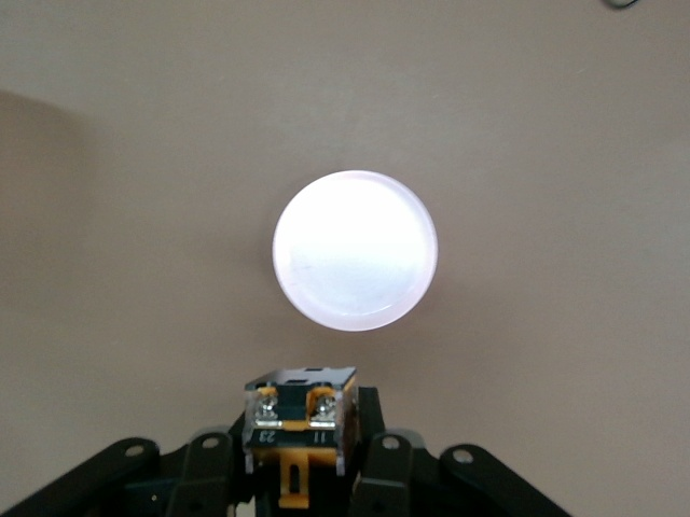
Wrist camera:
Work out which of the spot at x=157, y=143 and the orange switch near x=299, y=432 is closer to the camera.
orange switch near x=299, y=432
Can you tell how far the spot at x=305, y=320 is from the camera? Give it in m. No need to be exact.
0.51
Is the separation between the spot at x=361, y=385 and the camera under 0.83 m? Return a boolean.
True
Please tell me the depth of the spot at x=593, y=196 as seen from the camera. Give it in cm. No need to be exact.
47
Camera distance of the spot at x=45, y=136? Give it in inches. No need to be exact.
19
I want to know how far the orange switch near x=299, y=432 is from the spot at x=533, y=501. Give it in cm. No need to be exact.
6
